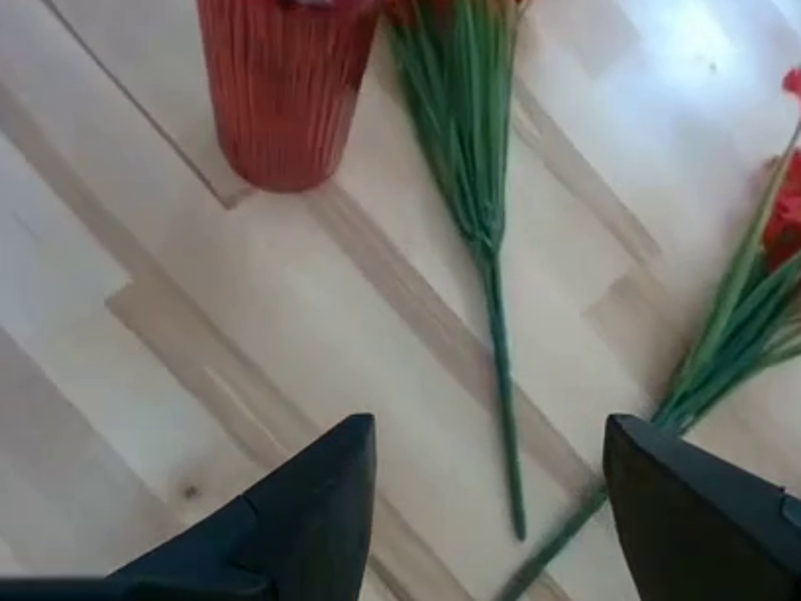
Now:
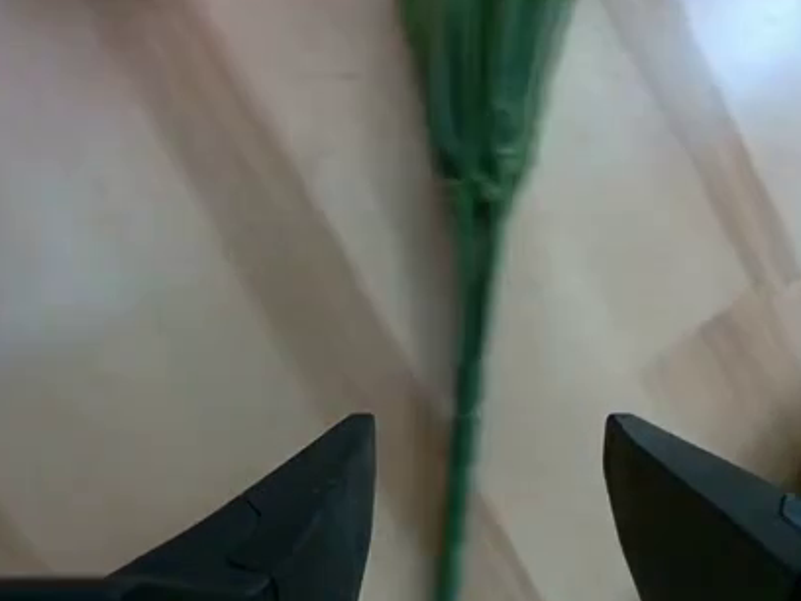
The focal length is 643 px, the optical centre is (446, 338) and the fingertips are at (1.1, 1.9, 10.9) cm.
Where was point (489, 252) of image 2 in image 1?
[495, 270]
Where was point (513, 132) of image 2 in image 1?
[493, 214]
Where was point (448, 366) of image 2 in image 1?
[486, 326]
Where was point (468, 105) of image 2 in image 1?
[471, 207]
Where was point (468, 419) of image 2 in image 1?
[501, 349]
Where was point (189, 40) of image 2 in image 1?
[344, 207]
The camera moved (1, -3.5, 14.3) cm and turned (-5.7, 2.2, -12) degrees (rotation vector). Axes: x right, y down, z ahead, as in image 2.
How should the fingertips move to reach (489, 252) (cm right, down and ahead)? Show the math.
Match in image 1: (495, 270)
Lens distortion: small
Corrected for the turn = (495, 270) rotated by (5.7, -2.2, 12) degrees = (491, 214)
Parallax in y = 214 - 252 = -38 px
Pixels from centre = 214 - 338 = -124 px
Depth = (focal length * move down - pixels from centre * move ahead) / parallax = (643 * (-3.5) - (-124) * 14.3) / (-38) = (-2250.5 - (-1773.2)) / (-38) = -477.3 / (-38) = 12.6 cm
Right of the camera = (x - centre x) * depth / focal length = (489 - 446) * 12.6 / 643 = 0.8 cm
Down from the camera = (y - centre y) * depth / focal length = (252 - 338) * 12.6 / 643 = -1.7 cm
Offset = (right, down, depth) - fingertips = (0.8, -1.7, 12.6) - (1.1, 1.9, 10.9) = (-0.3, -3.6, 1.7) cm
Is that point where the fingertips would close? no
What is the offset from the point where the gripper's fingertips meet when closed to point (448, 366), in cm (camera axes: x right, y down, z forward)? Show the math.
Match in image 1: (486, 326)
Lens distortion: small
Corrected for the turn = (486, 326) rotated by (5.7, -2.2, 12) degrees = (470, 268)
Parallax in y = 268 - 366 = -98 px
Pixels from centre = 268 - 338 = -70 px
Depth = (focal length * move down - pixels from centre * move ahead) / parallax = (643 * (-3.5) - (-70) * 14.3) / (-98) = (-2250.5 - (-1001)) / (-98) = -1249.5 / (-98) = 12.8 cm
Right of the camera = (x - centre x) * depth / focal length = (448 - 446) * 12.8 / 643 = 0.0 cm
Down from the camera = (y - centre y) * depth / focal length = (366 - 338) * 12.8 / 643 = 0.6 cm
Offset = (right, down, depth) - fingertips = (0.0, 0.6, 12.8) - (1.1, 1.9, 10.9) = (-1.1, -1.3, 1.9) cm
Is that point where the fingertips would close? no
